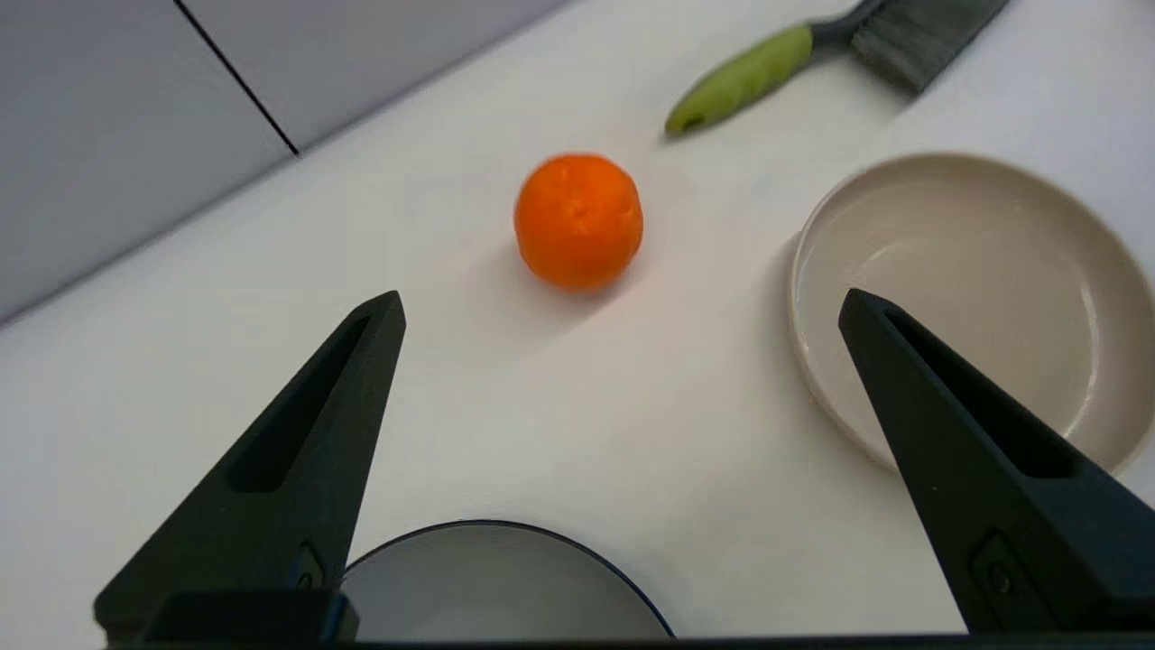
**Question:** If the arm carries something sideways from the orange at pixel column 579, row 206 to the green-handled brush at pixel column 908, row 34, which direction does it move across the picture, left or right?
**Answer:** Right

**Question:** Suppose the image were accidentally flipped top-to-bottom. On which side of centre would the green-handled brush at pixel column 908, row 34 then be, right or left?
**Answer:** Right

